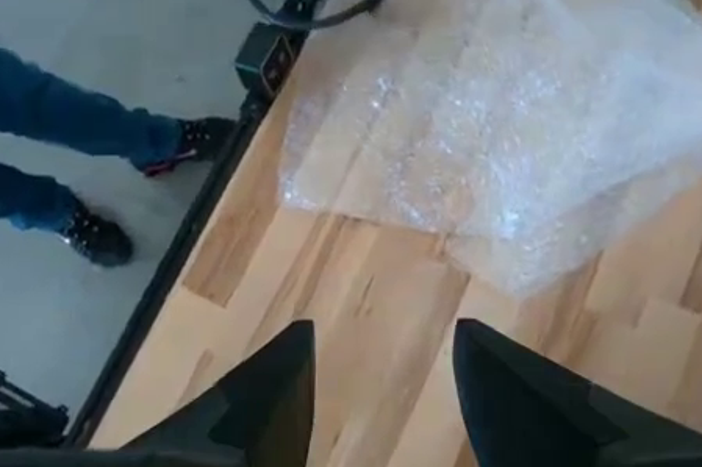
> The bubble wrap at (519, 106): still ahead of the fingertips after they advance 20 cm in the direction they face? Write 1 for yes and 0 for no.
1
> need the TCP aimed at the bubble wrap, camera frame up or down?
up
> Can you confirm the bubble wrap lies to the right of the end effector? Write 1 for yes and 0 for no.
1
